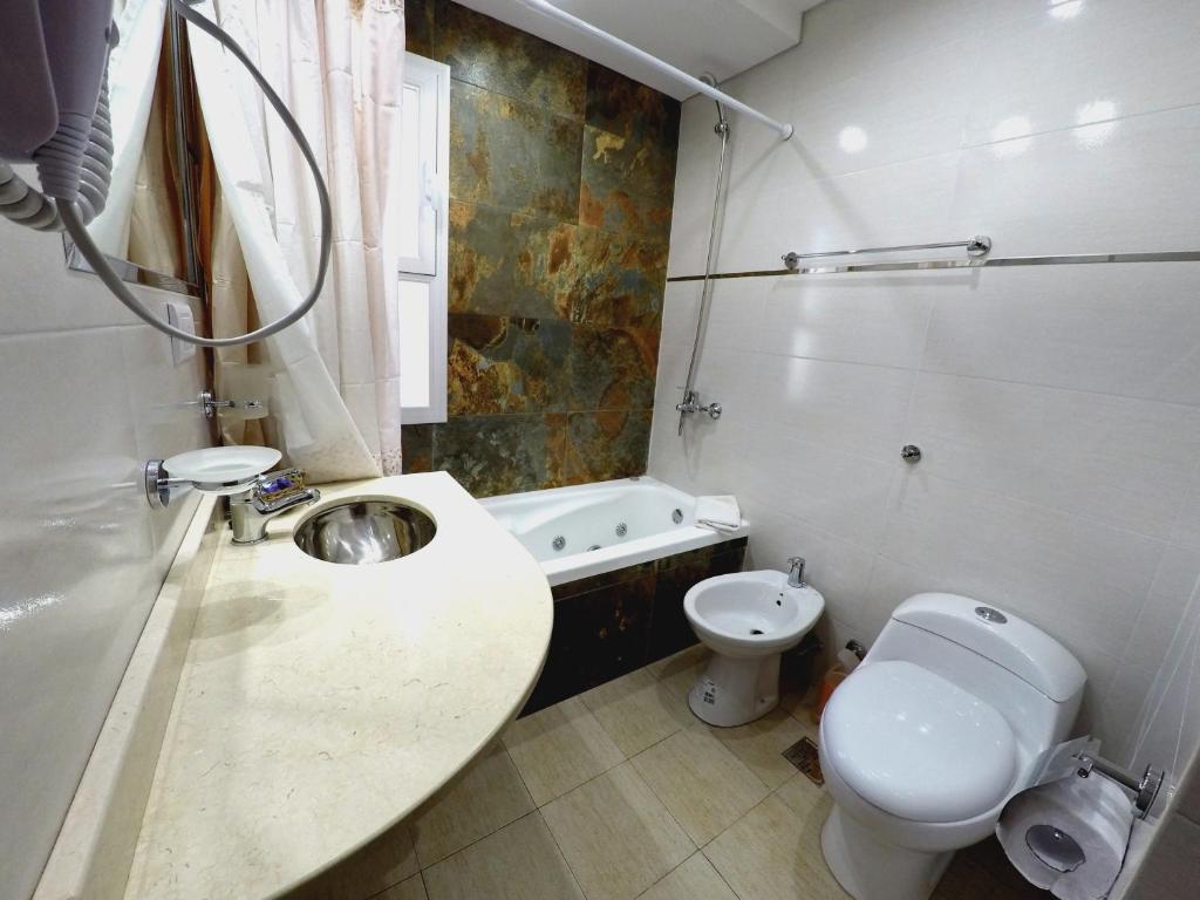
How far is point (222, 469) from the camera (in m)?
0.768
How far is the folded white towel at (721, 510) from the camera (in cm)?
206.6
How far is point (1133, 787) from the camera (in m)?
0.718
